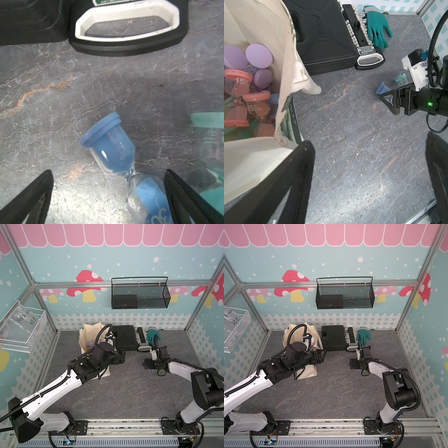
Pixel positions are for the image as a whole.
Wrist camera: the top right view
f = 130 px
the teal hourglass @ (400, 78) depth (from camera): 18.1 inches.
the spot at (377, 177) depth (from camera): 15.1 inches.
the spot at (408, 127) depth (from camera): 18.6 inches.
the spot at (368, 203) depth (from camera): 13.8 inches.
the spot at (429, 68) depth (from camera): 9.1 inches.
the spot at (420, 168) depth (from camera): 17.2 inches.
